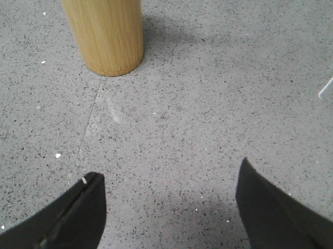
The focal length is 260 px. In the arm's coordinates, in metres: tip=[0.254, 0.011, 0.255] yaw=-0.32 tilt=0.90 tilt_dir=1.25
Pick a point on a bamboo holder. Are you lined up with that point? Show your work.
Bamboo holder: pixel (106, 34)
Where the gripper would land, going straight down: (171, 231)
Error right in the image ≈ -0.063 m
Error up in the image ≈ 0.177 m
Image right, in the arm's axes = (cos(yaw), sin(yaw)) = (cos(-0.32), sin(-0.32)) = (0.949, -0.315)
Image up, in the arm's axes = (-sin(yaw), cos(yaw)) = (0.315, 0.949)
Move = error right × image right + error up × image up = -0.063 × (0.949, -0.315) + 0.177 × (0.315, 0.949) = (-0.004, 0.188) m
New position = tip + move = (0.254, 0.011) + (-0.004, 0.188) = (0.250, 0.199) m
Distance to move = √((-0.004)² + 0.188²) = 0.188 m
Lined up (within 0.02 m)? 0.188 ≥ 0.02, so no
